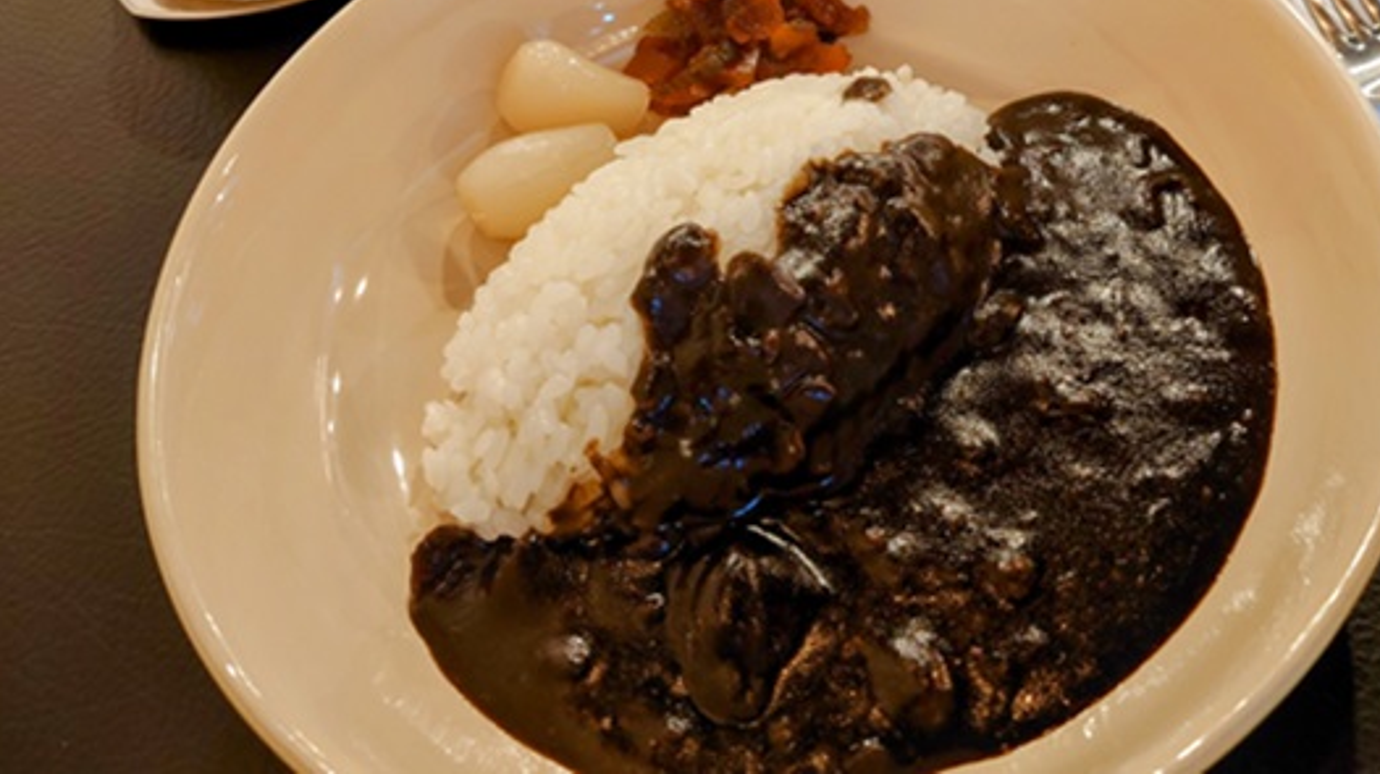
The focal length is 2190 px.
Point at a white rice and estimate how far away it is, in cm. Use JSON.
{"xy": [594, 263], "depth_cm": 42.4}
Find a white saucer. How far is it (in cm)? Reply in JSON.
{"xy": [200, 9], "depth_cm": 50.0}
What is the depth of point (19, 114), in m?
0.495
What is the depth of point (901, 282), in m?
0.409
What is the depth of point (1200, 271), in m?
0.417
